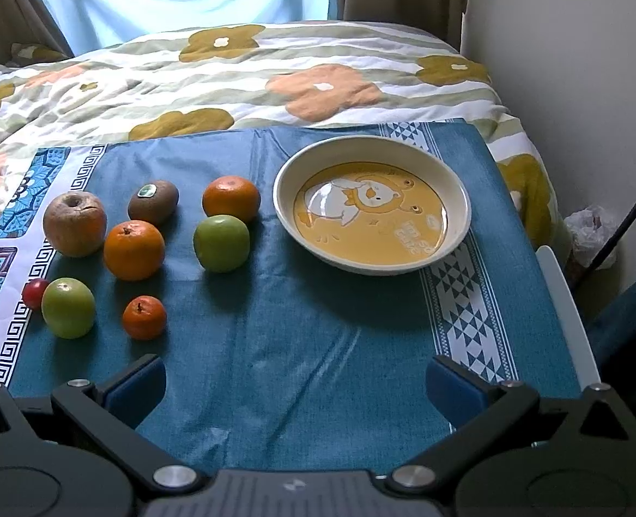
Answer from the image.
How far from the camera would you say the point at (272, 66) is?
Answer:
roughly 109.0 cm
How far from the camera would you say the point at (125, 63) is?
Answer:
roughly 115.7 cm
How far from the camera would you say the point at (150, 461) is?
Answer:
roughly 6.0 cm
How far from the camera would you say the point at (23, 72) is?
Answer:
roughly 113.5 cm
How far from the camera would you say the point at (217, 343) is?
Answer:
roughly 33.9 cm
